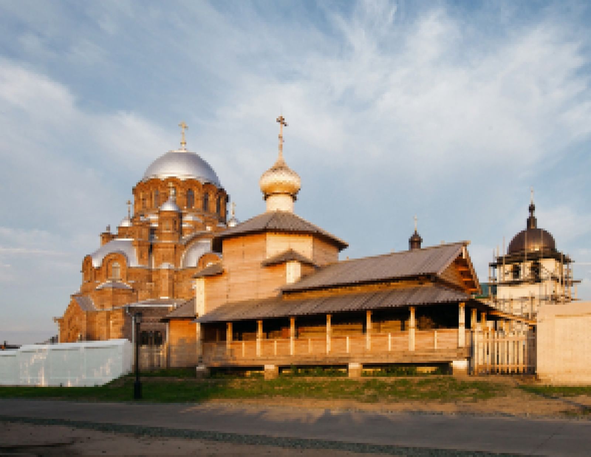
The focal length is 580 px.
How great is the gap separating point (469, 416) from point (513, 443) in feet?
11.2

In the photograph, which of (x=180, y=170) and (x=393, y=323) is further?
(x=180, y=170)

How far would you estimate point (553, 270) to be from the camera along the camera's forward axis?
136 ft

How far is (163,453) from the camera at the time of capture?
29.4 ft

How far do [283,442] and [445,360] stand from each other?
1038cm

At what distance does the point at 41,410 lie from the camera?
656 inches

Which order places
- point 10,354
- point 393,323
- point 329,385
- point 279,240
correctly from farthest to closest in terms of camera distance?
point 10,354 > point 279,240 > point 393,323 > point 329,385

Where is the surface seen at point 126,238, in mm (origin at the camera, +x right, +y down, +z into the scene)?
(-16153, 991, 55781)

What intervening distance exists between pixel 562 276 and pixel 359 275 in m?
24.4

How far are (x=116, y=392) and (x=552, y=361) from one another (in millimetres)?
14907

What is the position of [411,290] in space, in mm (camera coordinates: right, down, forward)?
(4021, 2142, 20219)

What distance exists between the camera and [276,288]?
25141 millimetres

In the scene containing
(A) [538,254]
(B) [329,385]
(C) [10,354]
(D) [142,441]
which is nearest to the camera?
(D) [142,441]

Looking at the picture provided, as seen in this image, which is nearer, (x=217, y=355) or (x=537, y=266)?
(x=217, y=355)

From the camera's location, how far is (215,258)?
5231 centimetres

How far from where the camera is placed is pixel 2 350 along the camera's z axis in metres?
32.5

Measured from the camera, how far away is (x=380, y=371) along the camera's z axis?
66.6ft

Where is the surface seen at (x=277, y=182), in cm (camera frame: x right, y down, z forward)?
(-90, -238, 3002)

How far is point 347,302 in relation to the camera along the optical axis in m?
21.0

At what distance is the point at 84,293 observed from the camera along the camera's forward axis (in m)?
55.1

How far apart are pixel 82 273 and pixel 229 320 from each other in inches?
1482

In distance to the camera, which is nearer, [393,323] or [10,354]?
[393,323]

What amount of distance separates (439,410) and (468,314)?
39.1 feet
